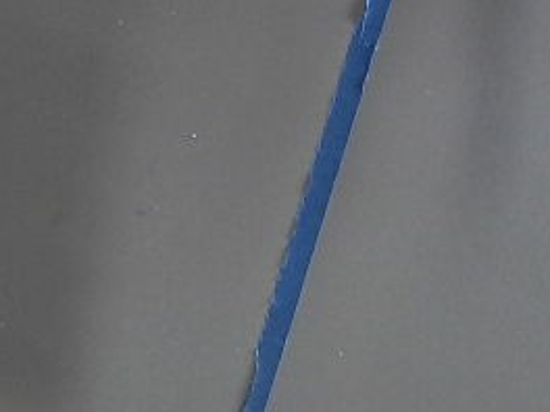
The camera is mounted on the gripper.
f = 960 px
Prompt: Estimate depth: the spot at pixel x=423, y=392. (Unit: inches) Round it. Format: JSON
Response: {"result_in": 15}

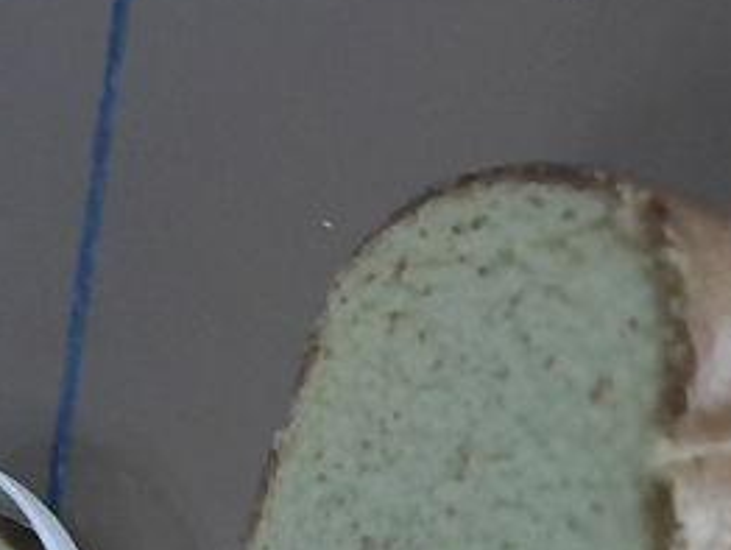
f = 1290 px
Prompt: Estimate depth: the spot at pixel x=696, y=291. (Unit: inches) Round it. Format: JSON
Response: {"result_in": 6}

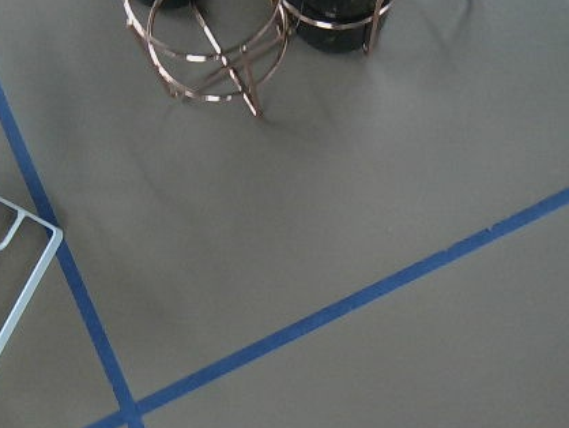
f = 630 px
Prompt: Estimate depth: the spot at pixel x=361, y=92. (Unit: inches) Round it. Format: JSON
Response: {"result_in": 17}

